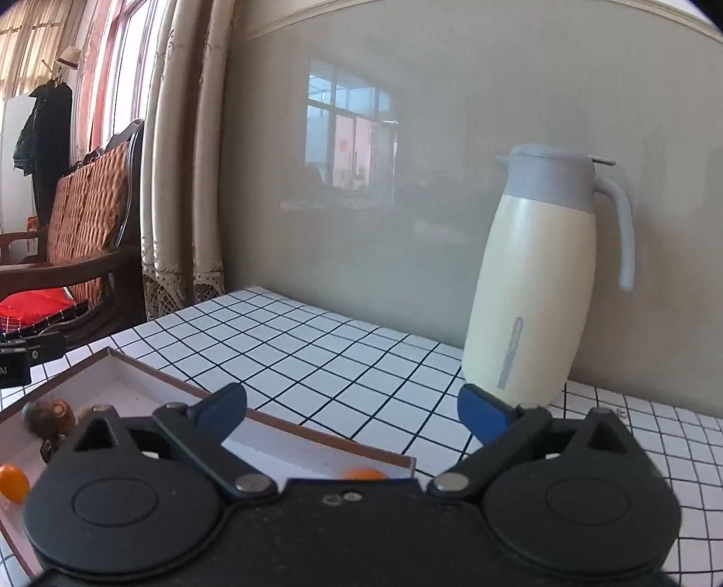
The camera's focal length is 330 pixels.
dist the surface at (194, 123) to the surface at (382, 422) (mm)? Straight line: 626 mm.
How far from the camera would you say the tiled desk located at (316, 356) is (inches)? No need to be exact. 16 in or so.
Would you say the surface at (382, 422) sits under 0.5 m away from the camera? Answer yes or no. yes
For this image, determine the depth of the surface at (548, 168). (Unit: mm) Around 253 mm.
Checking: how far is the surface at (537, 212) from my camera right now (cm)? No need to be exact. It's 27 cm away.
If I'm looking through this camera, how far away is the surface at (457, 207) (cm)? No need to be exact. Around 42 cm.
